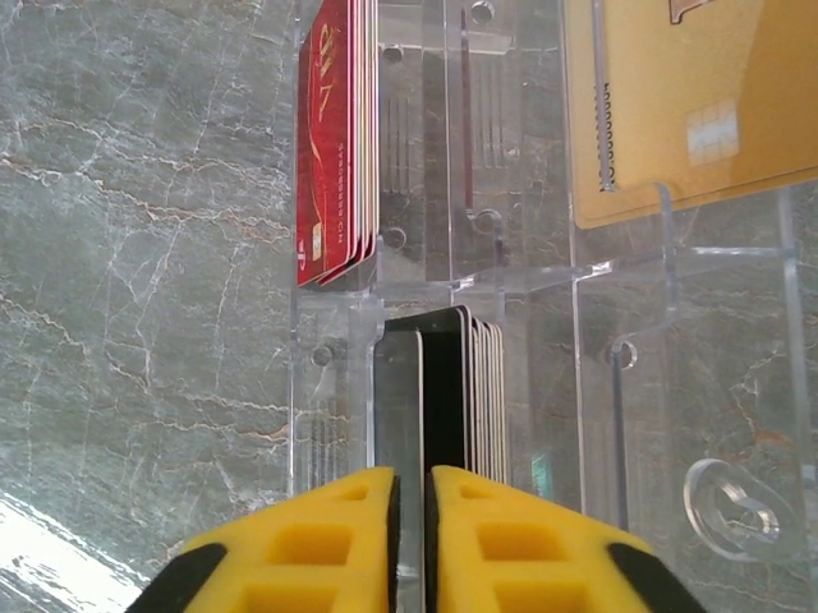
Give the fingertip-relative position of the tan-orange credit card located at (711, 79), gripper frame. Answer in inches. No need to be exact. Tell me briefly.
Head 2 inches to the right, 3 inches up and 1 inch forward.
